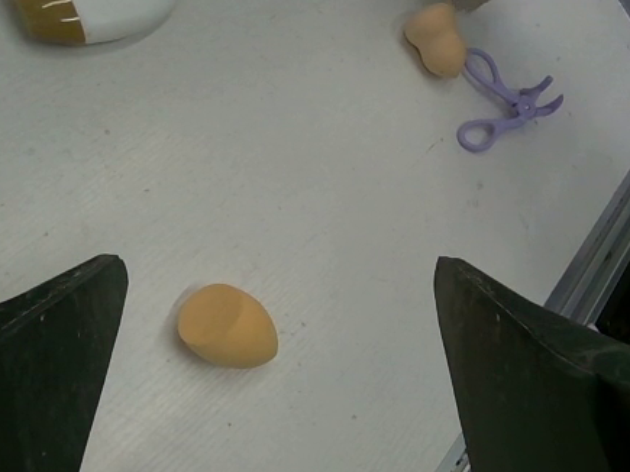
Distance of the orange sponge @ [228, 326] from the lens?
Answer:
28.5 cm.
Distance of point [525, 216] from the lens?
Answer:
46.5 cm.
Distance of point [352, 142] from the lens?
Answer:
39.0 cm.
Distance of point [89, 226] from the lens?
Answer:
29.4 cm.
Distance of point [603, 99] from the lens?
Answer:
55.2 cm.
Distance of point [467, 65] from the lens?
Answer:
45.7 cm.
